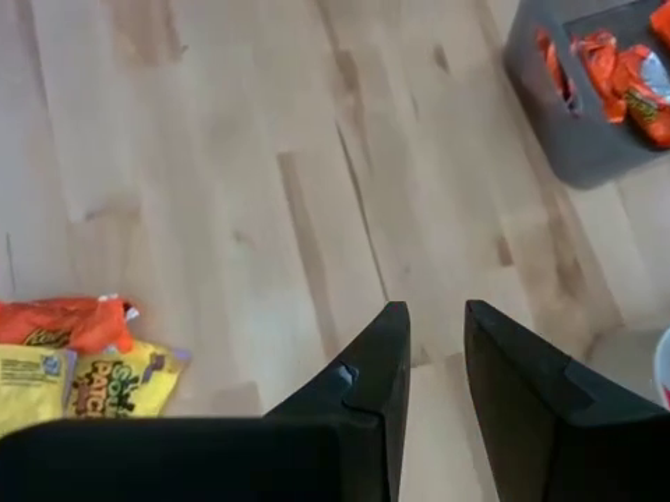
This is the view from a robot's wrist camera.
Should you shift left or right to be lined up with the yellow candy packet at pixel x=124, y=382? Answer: left
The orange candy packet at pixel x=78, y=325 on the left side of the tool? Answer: yes
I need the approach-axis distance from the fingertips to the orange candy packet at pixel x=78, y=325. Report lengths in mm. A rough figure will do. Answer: around 119 mm
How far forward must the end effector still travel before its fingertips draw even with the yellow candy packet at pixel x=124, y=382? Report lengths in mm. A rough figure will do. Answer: around 112 mm
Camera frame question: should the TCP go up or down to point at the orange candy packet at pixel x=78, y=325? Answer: down
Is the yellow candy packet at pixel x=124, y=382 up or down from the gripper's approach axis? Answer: down
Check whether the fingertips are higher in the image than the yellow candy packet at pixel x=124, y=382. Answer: yes
